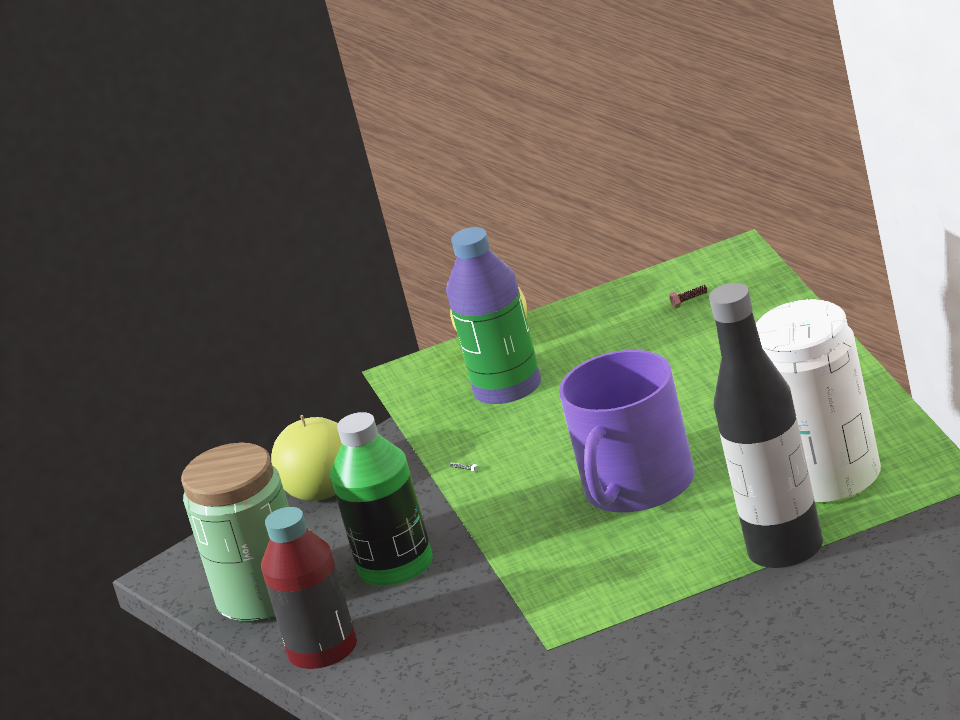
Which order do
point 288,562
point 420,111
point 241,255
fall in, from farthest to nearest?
1. point 420,111
2. point 241,255
3. point 288,562

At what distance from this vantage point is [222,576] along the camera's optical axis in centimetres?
318.0

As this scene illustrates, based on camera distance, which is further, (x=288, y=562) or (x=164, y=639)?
(x=164, y=639)

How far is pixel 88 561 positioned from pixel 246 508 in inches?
24.20

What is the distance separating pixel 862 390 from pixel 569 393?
24.7cm

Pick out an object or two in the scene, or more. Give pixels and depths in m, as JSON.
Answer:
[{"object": "bottle", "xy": [490, 322], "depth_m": 3.368}]

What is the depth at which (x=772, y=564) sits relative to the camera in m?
3.100

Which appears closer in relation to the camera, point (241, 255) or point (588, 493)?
point (588, 493)

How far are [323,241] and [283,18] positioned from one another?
228 mm

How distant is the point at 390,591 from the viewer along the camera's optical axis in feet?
10.488

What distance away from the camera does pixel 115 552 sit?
3743mm

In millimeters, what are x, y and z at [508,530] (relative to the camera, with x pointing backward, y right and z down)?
(-3234, 23, 138)

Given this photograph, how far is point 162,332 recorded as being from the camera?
3704mm

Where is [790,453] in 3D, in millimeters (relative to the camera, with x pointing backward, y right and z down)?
(-3056, 237, 71)

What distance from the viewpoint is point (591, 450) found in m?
3.160

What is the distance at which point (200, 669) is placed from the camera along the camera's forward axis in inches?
151.35

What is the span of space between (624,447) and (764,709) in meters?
0.318

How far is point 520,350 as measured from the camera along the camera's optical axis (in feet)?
11.127
